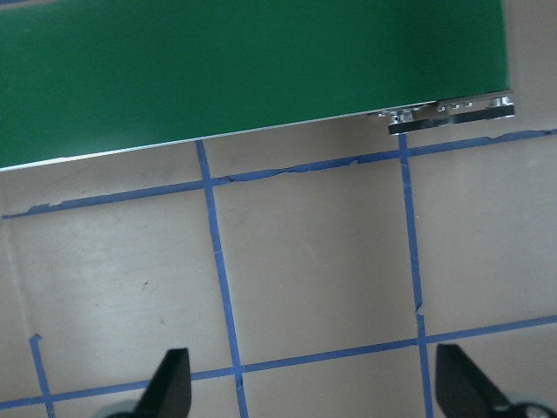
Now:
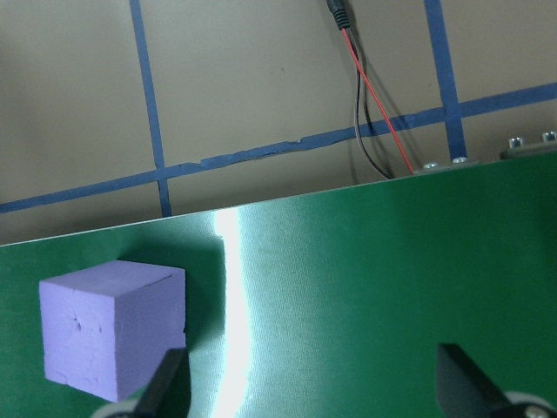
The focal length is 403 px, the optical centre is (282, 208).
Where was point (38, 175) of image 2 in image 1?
out of view
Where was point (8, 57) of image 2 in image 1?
out of view
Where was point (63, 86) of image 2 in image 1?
out of view
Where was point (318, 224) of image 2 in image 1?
out of view
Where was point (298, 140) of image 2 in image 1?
out of view
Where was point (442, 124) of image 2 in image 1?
out of view
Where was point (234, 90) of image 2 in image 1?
out of view
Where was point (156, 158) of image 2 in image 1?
out of view
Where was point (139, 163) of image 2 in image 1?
out of view
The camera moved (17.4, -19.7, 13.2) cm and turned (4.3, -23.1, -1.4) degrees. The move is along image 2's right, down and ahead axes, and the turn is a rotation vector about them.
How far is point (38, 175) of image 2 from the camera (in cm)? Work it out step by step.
Same point in image 1: out of view, so can't triangulate
Estimated depth ~ 41.1 cm
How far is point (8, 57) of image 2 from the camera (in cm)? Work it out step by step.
Same point in image 1: out of view, so can't triangulate
Estimated depth ~ 41.9 cm
